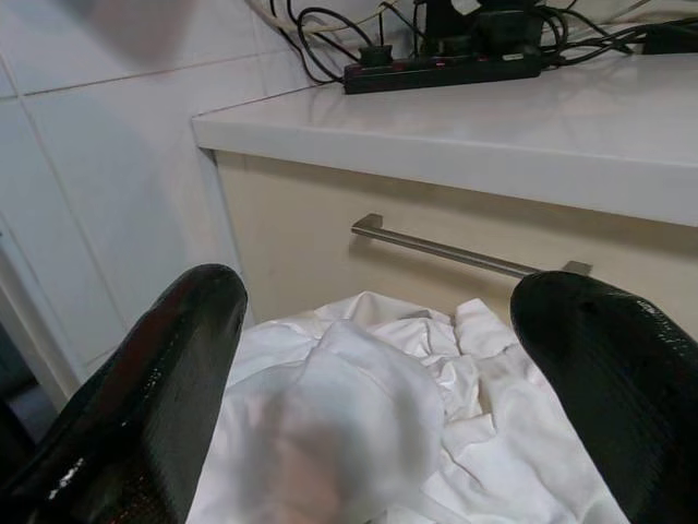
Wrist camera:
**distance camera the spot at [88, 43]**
Close to 15.9 in.

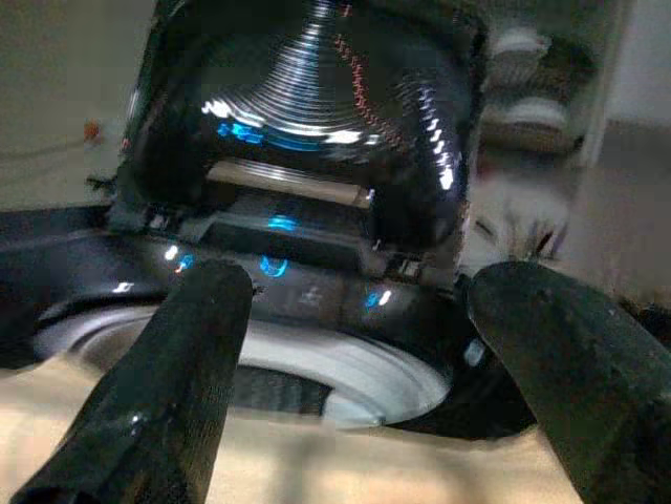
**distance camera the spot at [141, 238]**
Close to 21.6 in.

